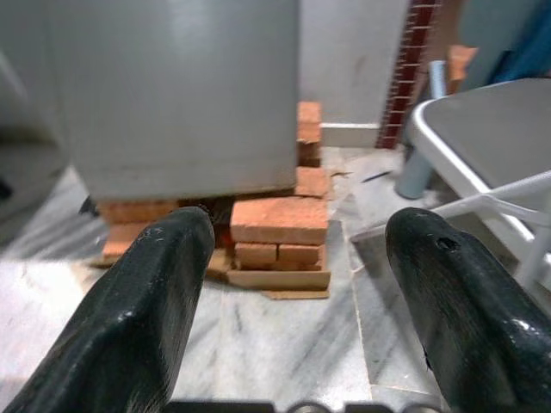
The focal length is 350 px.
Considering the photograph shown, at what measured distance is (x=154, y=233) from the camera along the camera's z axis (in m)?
0.08

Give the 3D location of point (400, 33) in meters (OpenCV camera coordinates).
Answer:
(0.309, -0.437, 0.882)

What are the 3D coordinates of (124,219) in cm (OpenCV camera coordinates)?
(-38.5, 3.3, 87.2)

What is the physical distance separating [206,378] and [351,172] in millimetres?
689

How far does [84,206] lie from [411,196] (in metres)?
0.95

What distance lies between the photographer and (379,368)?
27.91 inches

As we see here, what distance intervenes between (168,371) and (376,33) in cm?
98.7

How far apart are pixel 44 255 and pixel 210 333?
51.8 cm

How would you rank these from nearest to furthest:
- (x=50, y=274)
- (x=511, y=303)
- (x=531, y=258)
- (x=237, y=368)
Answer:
1. (x=511, y=303)
2. (x=531, y=258)
3. (x=237, y=368)
4. (x=50, y=274)

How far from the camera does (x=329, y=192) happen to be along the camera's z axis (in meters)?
1.02

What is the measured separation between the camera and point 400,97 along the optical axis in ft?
3.27

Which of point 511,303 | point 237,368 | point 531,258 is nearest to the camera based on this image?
point 511,303

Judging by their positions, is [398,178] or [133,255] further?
[398,178]

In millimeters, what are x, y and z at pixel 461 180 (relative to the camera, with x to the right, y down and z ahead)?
(269, -39, 515)

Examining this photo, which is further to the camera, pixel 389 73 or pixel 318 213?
pixel 389 73

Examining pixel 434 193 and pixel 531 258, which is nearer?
pixel 531 258

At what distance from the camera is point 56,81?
0.54 metres

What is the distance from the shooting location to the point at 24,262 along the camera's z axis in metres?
0.91

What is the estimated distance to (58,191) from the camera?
108.5 cm

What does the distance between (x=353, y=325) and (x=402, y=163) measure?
55.5 centimetres

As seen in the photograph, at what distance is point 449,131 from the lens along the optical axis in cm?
56.1

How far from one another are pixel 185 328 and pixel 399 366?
0.75 m

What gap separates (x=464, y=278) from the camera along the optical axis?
0.07 metres
